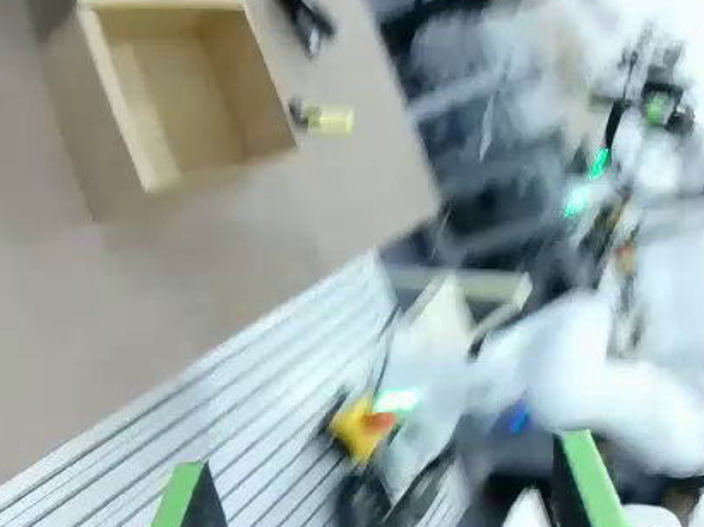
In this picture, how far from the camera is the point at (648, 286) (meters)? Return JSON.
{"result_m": 2.533}
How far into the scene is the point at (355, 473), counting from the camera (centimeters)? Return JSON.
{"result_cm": 96.9}
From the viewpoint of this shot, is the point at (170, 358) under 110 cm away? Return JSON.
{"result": true}
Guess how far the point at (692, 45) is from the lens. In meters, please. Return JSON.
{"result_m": 3.489}
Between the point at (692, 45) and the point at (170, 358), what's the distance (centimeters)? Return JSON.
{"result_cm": 407.3}
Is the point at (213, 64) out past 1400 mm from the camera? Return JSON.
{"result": false}
